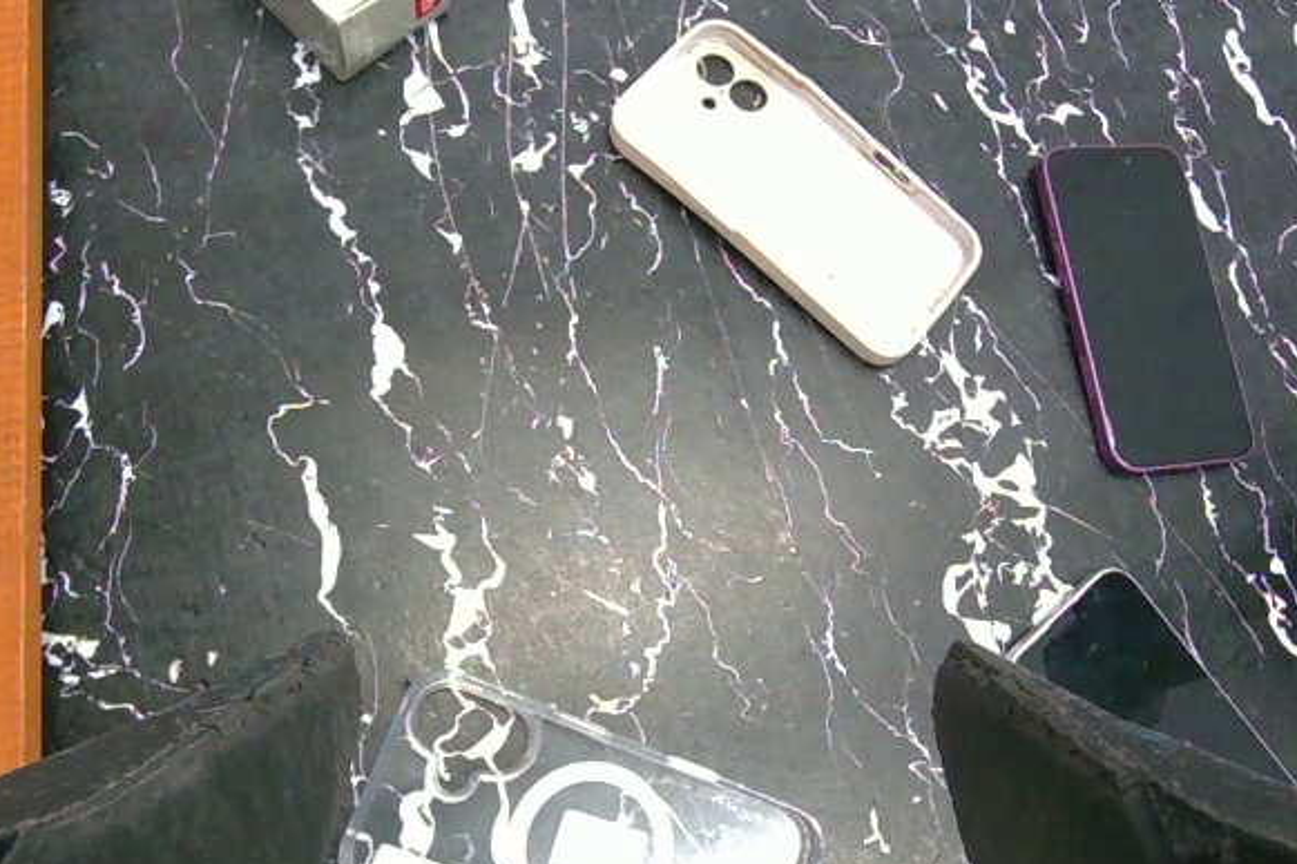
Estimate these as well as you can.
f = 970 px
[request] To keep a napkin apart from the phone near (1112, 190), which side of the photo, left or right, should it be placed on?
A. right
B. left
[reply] B. left
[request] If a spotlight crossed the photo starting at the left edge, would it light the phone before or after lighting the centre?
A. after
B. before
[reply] A. after
